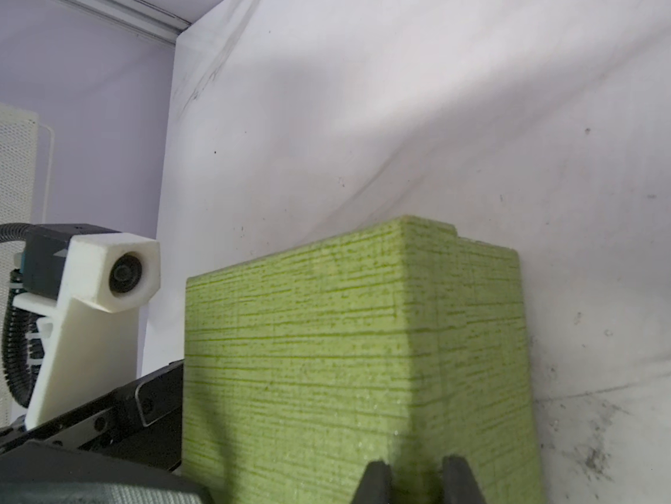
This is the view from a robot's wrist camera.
The z-distance from the camera to pixel (654, 173) is 111 millimeters.
As the crow flies, the gift box at pixel (358, 369) to pixel (603, 205) is 100 millimeters.
The distance from the camera to the gift box at pixel (358, 369) is 101 millimeters.
The estimated depth of pixel (603, 205) from the camera is 123 millimeters.
